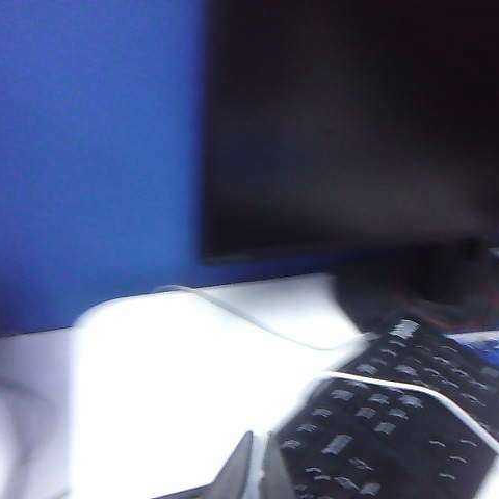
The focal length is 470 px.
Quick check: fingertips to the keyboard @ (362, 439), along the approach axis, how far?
0.189 metres
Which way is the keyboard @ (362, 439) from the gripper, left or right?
Right
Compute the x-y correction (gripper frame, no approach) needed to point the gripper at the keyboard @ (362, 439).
Right: 0.052 metres / down: 0.230 metres
